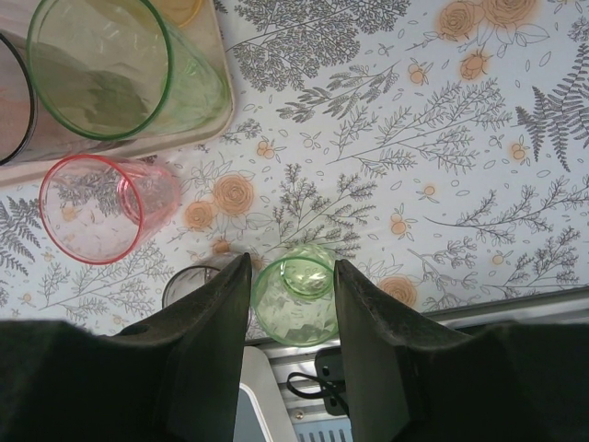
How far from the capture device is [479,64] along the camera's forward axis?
0.972 ft

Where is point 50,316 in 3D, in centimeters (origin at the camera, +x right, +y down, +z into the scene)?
(-27.3, 10.7, 39.7)

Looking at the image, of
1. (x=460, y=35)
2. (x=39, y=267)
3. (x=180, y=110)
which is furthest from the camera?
(x=39, y=267)

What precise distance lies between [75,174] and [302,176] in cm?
18.5

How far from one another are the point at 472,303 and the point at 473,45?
0.226 metres

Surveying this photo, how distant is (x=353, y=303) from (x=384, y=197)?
0.243 meters

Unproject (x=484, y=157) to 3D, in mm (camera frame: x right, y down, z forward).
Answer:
(162, -54, 310)

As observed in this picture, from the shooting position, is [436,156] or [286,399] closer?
[436,156]

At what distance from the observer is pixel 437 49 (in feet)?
0.978

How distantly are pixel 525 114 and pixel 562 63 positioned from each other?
0.149 ft

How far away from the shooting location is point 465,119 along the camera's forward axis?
30.6 cm

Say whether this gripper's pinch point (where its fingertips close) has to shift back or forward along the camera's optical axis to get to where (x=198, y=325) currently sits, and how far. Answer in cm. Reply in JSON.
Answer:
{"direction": "back", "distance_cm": 7.1}

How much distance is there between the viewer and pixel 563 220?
312 mm

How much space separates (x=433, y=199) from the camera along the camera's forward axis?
322 mm

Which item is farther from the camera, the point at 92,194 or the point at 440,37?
the point at 92,194

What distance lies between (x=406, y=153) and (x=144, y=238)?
229mm

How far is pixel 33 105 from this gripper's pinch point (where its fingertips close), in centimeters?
17.5

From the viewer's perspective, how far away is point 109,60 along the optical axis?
0.767 ft

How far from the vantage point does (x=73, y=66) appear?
0.707 feet

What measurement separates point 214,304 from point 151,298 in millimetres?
318

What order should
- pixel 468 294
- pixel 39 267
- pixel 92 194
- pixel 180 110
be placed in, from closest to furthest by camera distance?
pixel 180 110
pixel 468 294
pixel 92 194
pixel 39 267

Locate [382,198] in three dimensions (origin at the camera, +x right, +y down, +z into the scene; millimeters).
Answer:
(78, -19, 328)

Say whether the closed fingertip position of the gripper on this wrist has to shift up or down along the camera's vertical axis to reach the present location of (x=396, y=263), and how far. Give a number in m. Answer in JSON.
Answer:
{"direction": "down", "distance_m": 0.022}

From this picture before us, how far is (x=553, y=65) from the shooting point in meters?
0.290

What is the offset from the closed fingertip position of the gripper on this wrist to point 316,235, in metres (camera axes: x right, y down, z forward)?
(0.020, -0.004, 0.193)

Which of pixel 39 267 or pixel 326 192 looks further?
pixel 39 267

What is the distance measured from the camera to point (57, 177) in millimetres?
273
